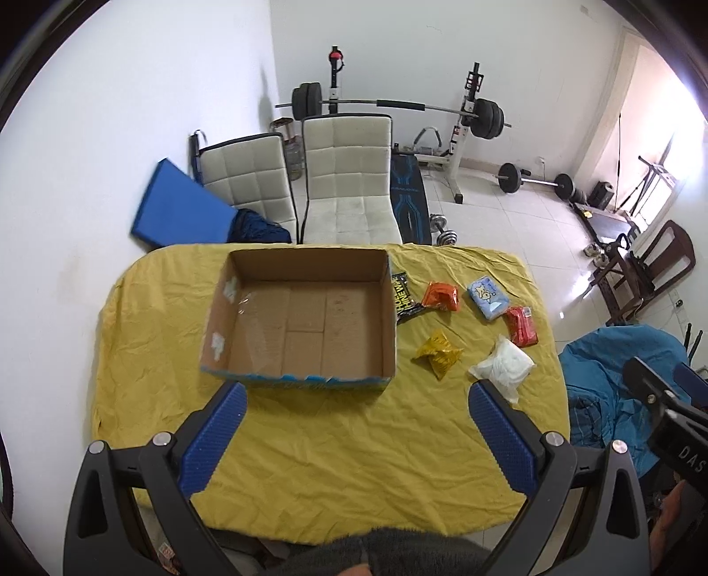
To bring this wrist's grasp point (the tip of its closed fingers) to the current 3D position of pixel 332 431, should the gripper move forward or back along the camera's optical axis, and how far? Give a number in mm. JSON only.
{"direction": "forward", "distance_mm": 319}

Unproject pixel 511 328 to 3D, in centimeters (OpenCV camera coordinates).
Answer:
(36.1, 6.3, 55.5)

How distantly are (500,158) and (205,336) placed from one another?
8.760 ft

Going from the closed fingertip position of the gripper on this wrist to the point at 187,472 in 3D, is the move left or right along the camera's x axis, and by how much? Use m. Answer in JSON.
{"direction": "left", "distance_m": 0.056}

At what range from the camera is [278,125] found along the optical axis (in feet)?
5.359

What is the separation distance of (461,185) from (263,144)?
5.731 ft

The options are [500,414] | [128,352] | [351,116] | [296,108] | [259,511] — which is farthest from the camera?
[296,108]

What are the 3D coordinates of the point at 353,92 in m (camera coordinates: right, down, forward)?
(-0.024, -1.556, 1.594)

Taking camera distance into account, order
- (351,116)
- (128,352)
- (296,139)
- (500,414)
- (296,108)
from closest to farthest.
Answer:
(500,414), (128,352), (351,116), (296,108), (296,139)

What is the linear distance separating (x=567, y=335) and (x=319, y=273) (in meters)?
1.617

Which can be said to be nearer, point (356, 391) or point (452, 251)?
point (356, 391)

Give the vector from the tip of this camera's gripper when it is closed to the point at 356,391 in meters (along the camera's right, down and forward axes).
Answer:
(0.000, 0.134, 0.357)

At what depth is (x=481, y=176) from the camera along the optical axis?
7.010 feet

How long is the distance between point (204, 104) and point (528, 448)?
1364mm

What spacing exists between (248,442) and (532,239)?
2160mm

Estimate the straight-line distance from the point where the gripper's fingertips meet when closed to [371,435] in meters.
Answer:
0.380

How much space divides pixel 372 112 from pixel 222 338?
1998mm

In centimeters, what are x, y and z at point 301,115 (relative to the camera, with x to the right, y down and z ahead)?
(-36.2, -121.0, 144.5)

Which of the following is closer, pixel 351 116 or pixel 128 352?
pixel 128 352

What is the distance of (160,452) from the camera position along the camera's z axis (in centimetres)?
6.1

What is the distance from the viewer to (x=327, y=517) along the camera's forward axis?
363mm

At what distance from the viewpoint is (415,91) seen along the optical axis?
1.560 m

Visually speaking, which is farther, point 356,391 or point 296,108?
point 296,108

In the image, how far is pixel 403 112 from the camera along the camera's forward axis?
5.637 ft

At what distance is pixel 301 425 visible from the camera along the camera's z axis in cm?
45.4

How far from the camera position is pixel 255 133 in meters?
1.420

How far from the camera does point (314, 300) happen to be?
0.577m
